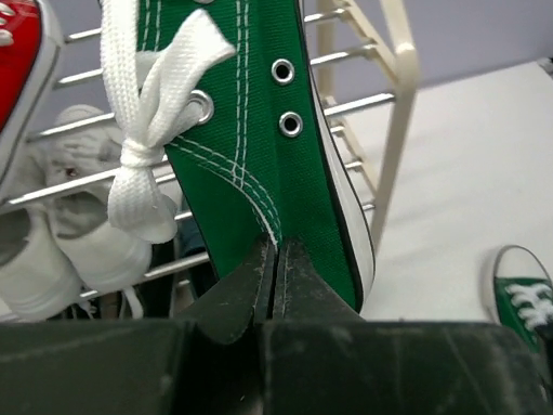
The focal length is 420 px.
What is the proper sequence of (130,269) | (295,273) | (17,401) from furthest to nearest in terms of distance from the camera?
(130,269) → (295,273) → (17,401)

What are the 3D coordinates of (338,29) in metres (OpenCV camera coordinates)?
(0.098, -0.282, 0.659)

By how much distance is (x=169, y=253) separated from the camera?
482mm

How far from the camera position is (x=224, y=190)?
131 mm

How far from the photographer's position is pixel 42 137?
1.095ft

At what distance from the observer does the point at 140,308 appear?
0.519 meters

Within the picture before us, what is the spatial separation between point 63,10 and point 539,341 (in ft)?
2.043

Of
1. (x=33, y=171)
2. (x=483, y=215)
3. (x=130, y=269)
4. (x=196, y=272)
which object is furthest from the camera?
(x=483, y=215)

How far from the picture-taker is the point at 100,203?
416mm

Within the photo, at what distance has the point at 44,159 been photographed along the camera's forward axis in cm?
40.7

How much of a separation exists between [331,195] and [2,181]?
25.1cm

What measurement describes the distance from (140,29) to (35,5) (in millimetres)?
317

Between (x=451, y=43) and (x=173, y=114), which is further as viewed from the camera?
(x=451, y=43)

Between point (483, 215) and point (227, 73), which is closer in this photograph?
point (227, 73)

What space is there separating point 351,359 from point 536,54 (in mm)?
982

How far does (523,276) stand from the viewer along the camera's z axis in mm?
543

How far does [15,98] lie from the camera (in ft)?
1.012

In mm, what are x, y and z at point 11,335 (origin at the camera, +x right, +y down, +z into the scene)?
(-21, 10, 34)

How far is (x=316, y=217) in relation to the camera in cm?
14.1

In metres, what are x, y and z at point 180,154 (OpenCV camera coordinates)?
(-0.028, -0.016, 0.125)

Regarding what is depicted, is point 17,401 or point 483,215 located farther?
point 483,215

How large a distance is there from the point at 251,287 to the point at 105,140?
406 millimetres

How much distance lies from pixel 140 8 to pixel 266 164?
55 mm
